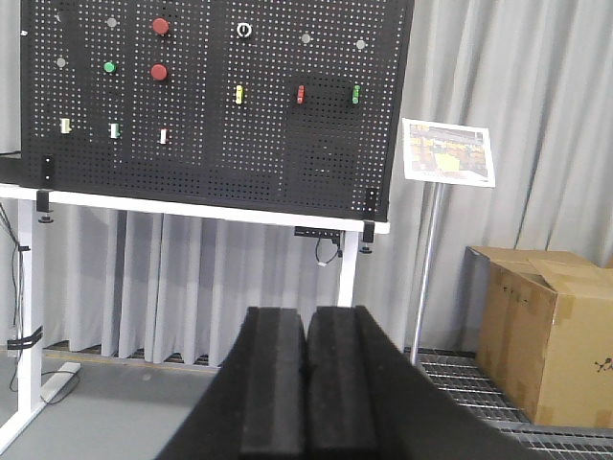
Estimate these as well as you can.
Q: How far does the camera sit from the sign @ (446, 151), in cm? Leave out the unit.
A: 144.7
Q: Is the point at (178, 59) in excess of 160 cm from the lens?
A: No.
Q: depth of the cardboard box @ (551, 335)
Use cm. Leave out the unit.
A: 143.7
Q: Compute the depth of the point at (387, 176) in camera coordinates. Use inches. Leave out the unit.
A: 48.9
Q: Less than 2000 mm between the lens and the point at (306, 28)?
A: Yes.
